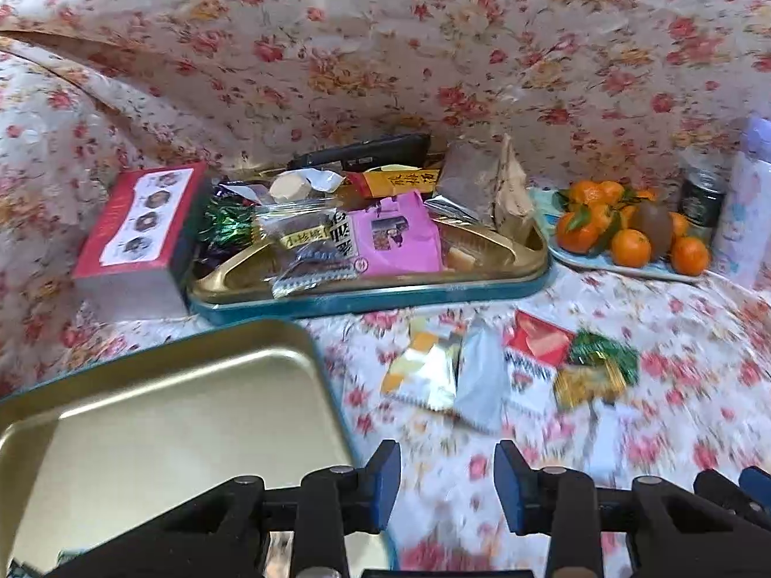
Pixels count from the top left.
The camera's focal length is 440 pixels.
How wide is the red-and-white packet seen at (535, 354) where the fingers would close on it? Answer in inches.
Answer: ~1.5 inches.
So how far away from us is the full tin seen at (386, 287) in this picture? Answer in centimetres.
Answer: ~32.2 centimetres.
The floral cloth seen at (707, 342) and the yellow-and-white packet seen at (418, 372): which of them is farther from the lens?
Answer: The floral cloth.
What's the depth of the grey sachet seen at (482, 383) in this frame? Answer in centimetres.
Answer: ~27.8 centimetres.
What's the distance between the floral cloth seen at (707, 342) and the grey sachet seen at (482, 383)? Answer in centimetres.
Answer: ~22.3 centimetres.
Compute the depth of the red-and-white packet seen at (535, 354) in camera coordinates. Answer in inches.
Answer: ~12.2 inches.
